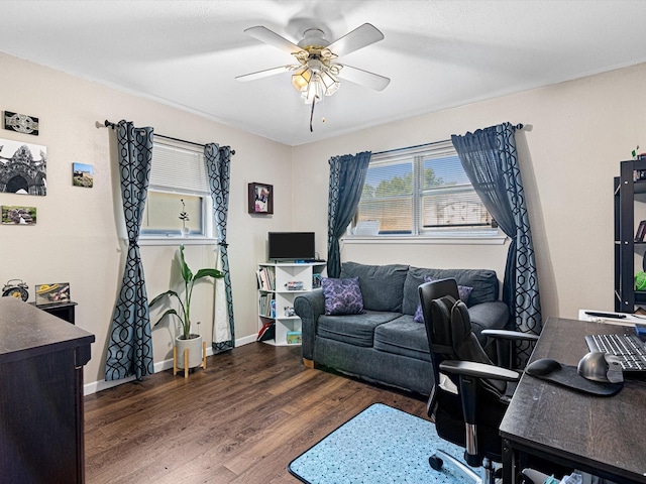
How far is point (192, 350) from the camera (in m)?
3.180
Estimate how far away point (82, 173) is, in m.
2.768
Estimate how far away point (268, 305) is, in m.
4.152
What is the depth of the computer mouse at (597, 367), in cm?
108.1
